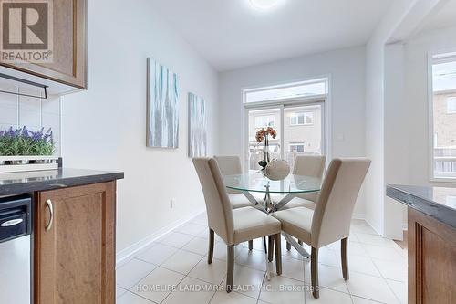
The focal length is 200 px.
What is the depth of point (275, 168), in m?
1.933
